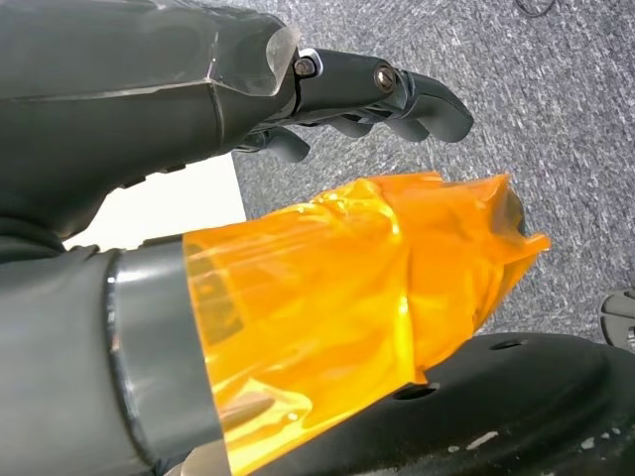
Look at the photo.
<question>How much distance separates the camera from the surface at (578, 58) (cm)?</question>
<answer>49.8 centimeters</answer>
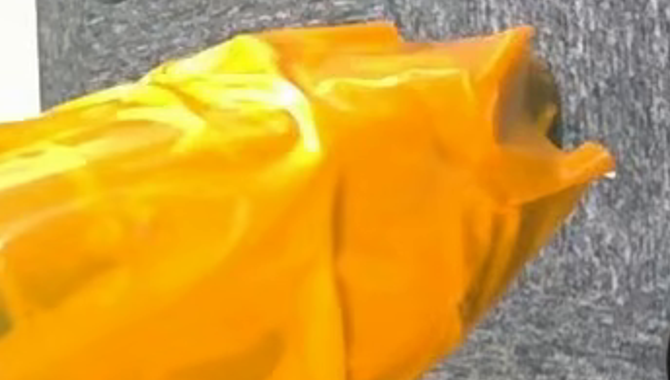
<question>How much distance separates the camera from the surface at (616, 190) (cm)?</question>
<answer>59.7 centimeters</answer>
